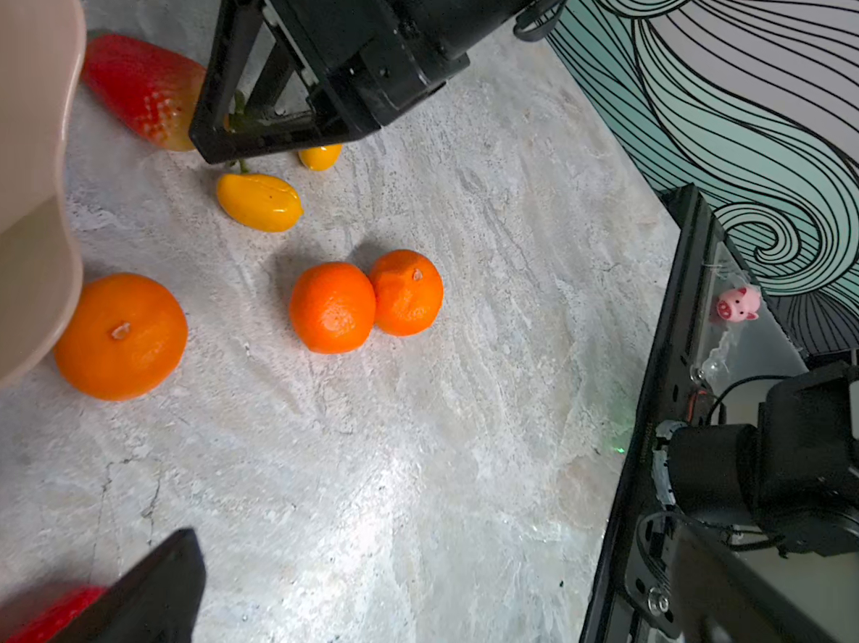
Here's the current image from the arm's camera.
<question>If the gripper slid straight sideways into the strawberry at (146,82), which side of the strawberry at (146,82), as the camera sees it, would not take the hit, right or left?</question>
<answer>left</answer>
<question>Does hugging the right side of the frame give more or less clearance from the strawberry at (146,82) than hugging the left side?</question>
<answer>more</answer>
